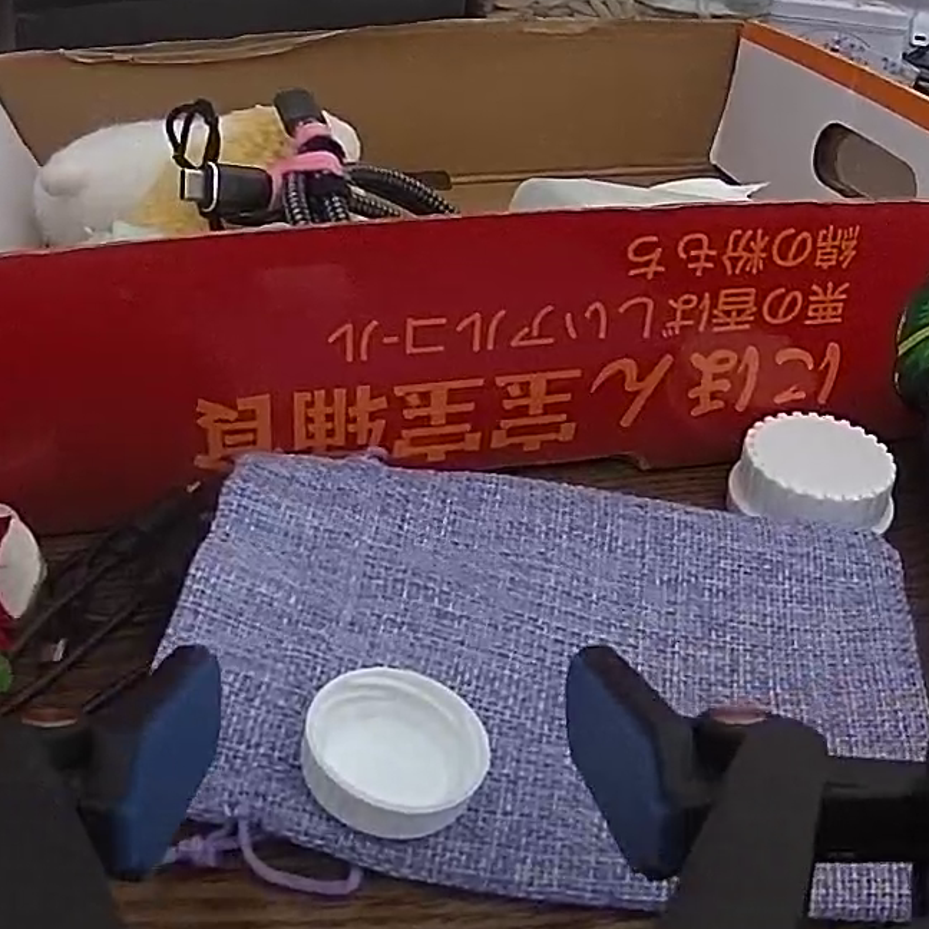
> For a time-of-flight sensor at the lens, would the white bottle cap @ 392,749 or the plush toy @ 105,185 return its echo earlier? Answer the plush toy or the white bottle cap @ 392,749. Return JSON.
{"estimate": "the white bottle cap"}
> If you stood behind the lens, would the white bottle cap @ 392,749 be on your right compared to the plush toy? Return JSON.
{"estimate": "yes"}
> If the only one of the plush toy and the white bottle cap @ 392,749 left unmoved is the one nearest the lens, is the plush toy left unmoved? Return JSON.
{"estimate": "no"}
> Taking horizontal pixel position as a number rising toward the right, does the white bottle cap @ 392,749 score lower than the plush toy? Return JSON.
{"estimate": "no"}
> With y measured upward from the image's bottom edge, is the y of the white bottle cap @ 392,749 less than the y of the plush toy? Return JSON.
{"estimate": "yes"}
